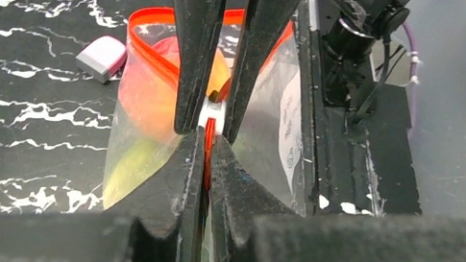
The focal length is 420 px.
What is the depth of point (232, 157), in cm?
11.9
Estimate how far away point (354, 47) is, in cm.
52.9
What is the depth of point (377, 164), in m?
0.486
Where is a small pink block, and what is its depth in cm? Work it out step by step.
Location: (102, 58)
Opposite edges: (87, 73), (119, 41)
Size in pixels = √((119 − 87)² + (73 − 41)²) = 45 px
Physical size ≈ 5.6 cm
Depth = focal length × physical size / size in pixels = 420 × 5.6 / 45 = 52.3 cm
